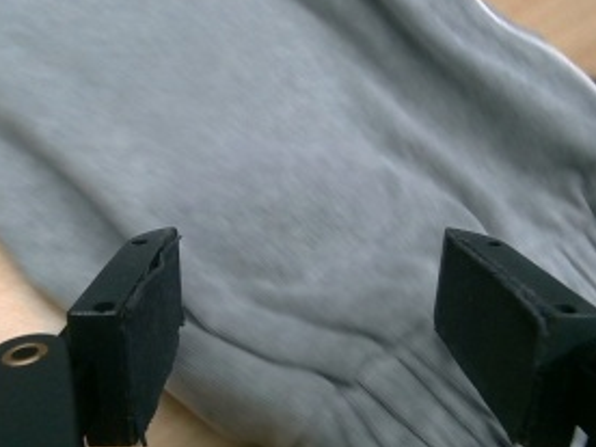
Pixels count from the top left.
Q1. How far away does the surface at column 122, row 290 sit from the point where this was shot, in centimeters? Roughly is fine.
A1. 7

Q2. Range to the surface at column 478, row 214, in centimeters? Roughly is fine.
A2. 17

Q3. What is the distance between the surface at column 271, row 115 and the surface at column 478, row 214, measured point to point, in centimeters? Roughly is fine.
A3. 8

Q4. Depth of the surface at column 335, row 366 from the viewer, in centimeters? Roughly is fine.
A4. 11

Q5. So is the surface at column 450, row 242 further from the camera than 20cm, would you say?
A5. no

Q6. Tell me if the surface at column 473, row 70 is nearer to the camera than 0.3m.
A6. yes

